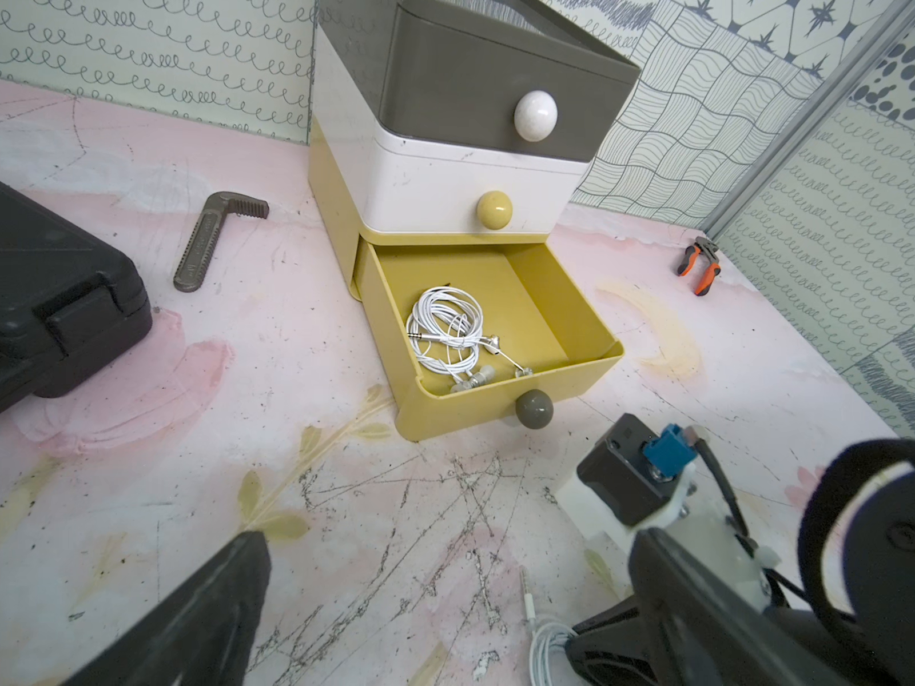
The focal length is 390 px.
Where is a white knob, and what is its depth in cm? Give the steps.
Position in the image: (534, 112)
Opposite edges: (514, 116), (557, 116)
Size in the image = 557 − 514 = 43 px
Physical size ≈ 2.8 cm
Distance from the camera = focal length × physical size / size in the image = 390 × 2.8 / 43 = 25.4 cm
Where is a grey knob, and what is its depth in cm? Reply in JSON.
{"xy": [534, 403], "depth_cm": 29.1}
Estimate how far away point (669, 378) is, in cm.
43.1
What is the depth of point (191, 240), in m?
0.320
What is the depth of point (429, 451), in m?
0.282
